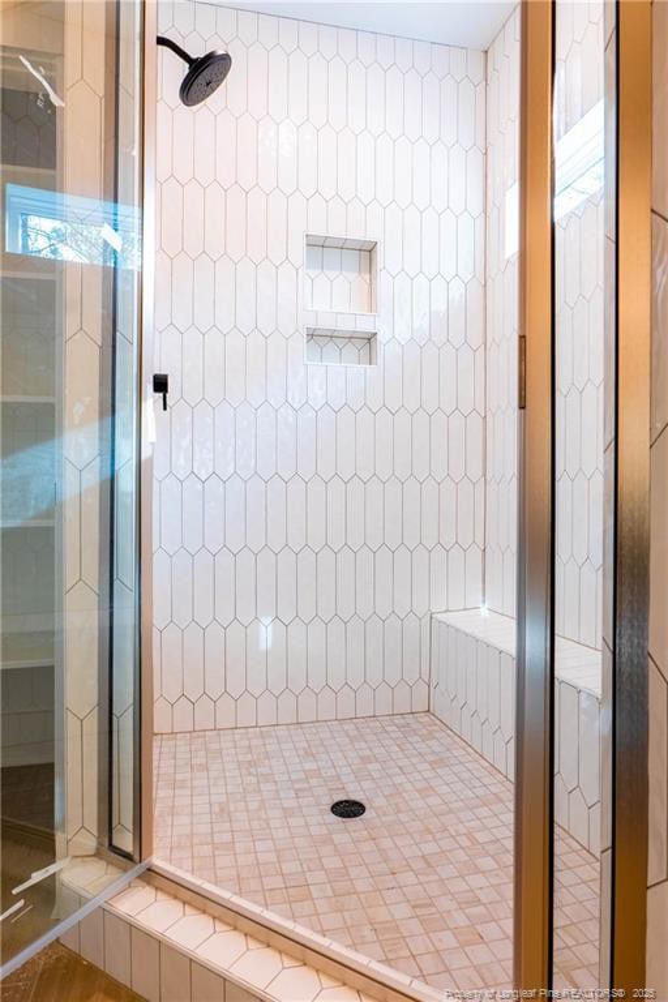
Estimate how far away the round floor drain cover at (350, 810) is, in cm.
166.4
